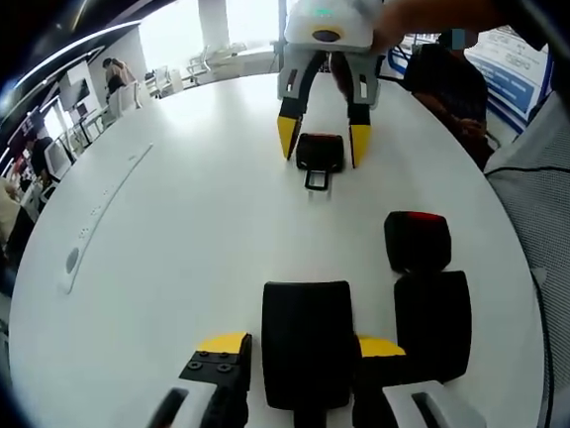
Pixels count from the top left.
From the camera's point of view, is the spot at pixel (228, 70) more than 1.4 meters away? yes
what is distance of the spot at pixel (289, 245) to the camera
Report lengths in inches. 6.4 inches
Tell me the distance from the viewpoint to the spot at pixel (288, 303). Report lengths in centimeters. 10.0 centimeters
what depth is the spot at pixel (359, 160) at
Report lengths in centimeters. 20.4 centimeters
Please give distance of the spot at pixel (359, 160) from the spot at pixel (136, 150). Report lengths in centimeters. 40.2 centimeters
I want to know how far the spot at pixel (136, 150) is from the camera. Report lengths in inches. 12.9 inches
